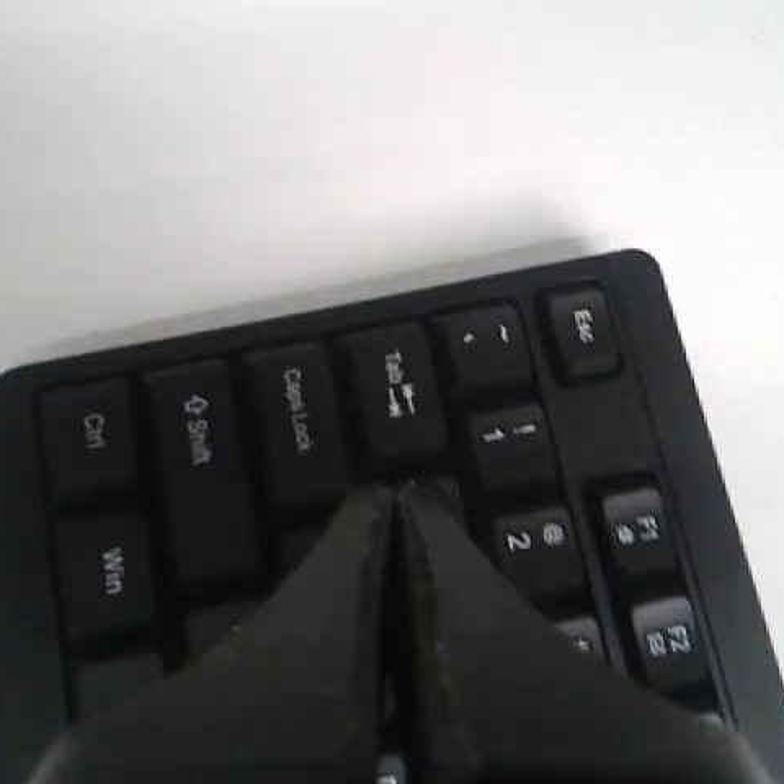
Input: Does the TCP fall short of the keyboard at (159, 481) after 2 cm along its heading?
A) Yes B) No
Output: A
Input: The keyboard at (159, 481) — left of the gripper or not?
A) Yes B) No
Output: A
